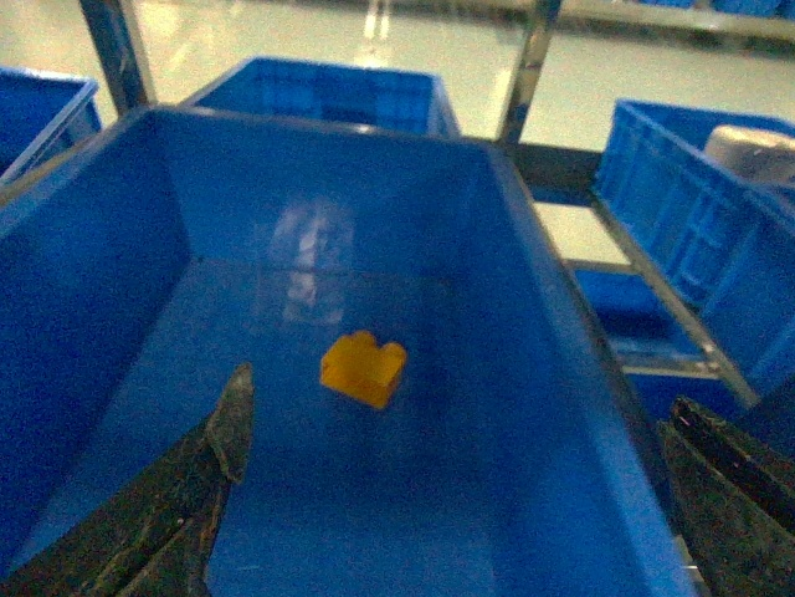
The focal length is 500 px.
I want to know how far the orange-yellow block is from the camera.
Roughly 42.9 cm.
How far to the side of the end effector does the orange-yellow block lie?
About 4.8 cm left, I think.
